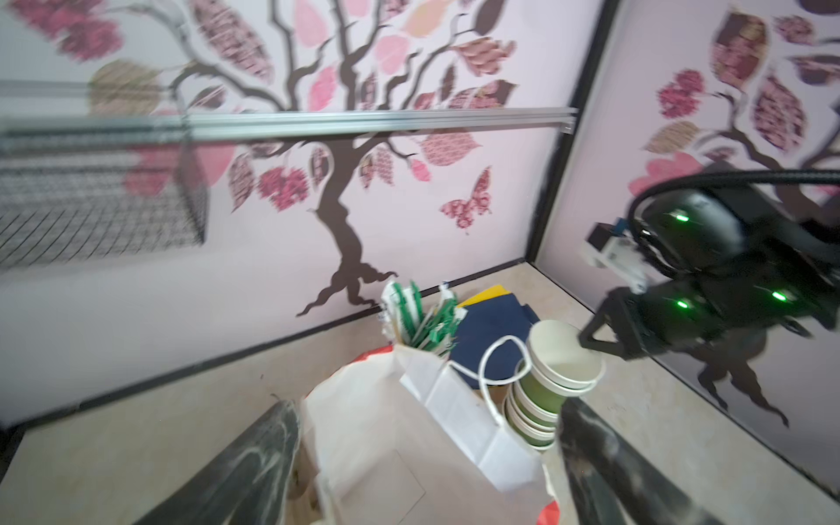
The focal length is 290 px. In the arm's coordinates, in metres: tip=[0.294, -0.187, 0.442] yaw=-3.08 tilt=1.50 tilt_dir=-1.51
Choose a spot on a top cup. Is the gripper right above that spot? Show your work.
Top cup: pixel (563, 359)
Where the gripper would land: below the picture
Error right in the picture ≈ 0.188 m
Error up in the picture ≈ 0.200 m
Picture right, in the arm's axes = (cos(yaw), sin(yaw)) = (cos(-3.08), sin(-3.08)) = (-0.998, -0.062)
Picture up, in the arm's axes = (-sin(yaw), cos(yaw)) = (0.062, -0.998)
Move = error right · picture right + error up · picture up = 0.188 · (-0.998, -0.062) + 0.200 · (0.062, -0.998) = (-0.175, -0.211) m
Target = tip + move = (0.294, -0.187) + (-0.175, -0.211) = (0.119, -0.398) m
Length of the move = √((-0.175)² + (-0.211)²) = 0.274 m
Lined up (within 0.02 m)? 0.274 ≥ 0.02, so no
